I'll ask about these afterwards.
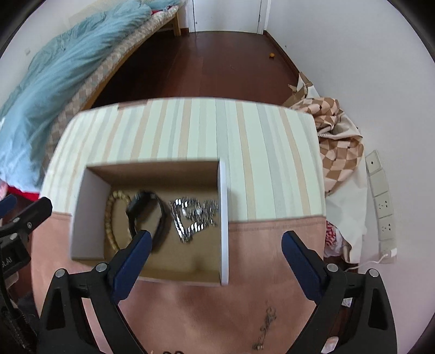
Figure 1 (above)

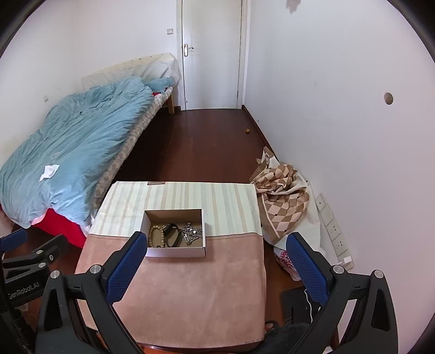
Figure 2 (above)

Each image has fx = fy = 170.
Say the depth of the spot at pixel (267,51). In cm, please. 116.5 centimetres.
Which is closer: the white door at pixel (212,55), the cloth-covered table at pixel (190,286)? The cloth-covered table.
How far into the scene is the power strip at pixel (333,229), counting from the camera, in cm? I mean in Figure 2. 65.6 centimetres.
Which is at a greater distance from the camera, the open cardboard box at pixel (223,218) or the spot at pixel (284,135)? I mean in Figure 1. The spot at pixel (284,135).
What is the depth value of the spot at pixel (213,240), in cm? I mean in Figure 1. 20.1 centimetres.
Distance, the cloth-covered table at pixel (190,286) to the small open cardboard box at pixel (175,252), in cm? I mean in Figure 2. 9.9 centimetres.
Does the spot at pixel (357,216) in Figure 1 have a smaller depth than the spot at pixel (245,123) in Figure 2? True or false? True.
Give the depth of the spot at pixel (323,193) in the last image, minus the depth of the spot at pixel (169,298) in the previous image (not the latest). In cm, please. 58.5 centimetres.
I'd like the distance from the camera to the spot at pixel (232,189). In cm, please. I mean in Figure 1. 22.7 centimetres.
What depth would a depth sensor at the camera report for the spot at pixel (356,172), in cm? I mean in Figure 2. 51.4 centimetres.
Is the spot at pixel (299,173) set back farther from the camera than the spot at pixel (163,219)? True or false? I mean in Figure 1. True.
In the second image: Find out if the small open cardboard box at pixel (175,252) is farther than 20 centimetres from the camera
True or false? True.
